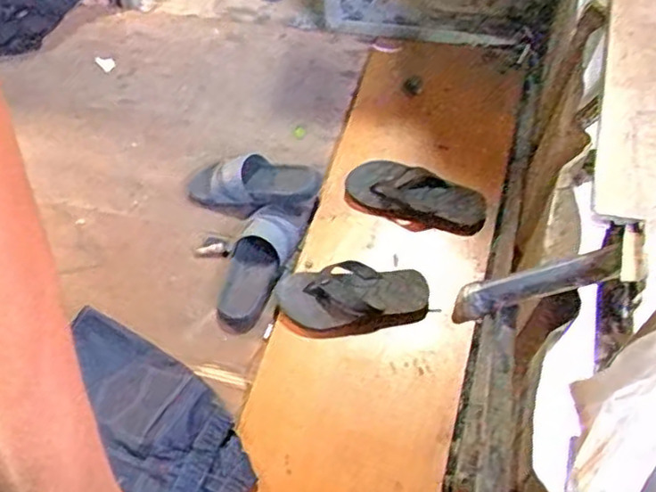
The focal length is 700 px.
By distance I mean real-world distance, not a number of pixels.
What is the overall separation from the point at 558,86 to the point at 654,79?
52.9cm

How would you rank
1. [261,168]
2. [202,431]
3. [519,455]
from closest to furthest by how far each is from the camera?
[519,455] → [202,431] → [261,168]

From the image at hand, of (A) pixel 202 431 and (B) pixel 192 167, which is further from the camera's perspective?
(B) pixel 192 167

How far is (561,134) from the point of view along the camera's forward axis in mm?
1177

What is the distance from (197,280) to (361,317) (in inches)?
13.92

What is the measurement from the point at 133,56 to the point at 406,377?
44.89 inches

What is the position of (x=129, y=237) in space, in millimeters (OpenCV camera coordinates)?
(-435, -19, 1525)

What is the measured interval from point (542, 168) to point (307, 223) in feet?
1.59

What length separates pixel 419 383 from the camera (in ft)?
4.14

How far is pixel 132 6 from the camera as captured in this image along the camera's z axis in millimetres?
1932

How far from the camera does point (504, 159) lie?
1.49 m

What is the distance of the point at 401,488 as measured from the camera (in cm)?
118.6

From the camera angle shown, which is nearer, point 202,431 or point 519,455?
point 519,455

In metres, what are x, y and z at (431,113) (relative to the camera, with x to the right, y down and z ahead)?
(0.251, -0.319, 1.678)

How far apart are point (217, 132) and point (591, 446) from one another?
127.4 centimetres

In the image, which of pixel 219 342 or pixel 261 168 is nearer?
pixel 219 342

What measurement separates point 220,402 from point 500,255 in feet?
2.02

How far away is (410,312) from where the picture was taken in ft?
4.33

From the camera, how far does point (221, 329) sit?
1.36 meters

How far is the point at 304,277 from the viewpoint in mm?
1355

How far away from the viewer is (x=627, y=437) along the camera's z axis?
0.57 metres

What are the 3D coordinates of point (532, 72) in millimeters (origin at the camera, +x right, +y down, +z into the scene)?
(483, -410, 1643)

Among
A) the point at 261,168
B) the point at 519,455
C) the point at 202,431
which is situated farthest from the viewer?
the point at 261,168
